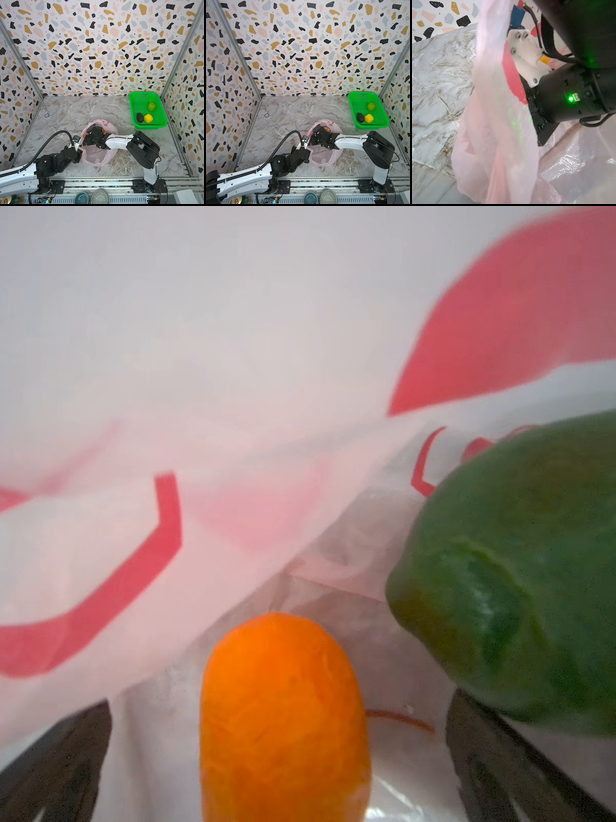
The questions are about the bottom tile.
depth of the orange fruit @ (282,718)
Answer in cm. Digits only. Answer: 9.1
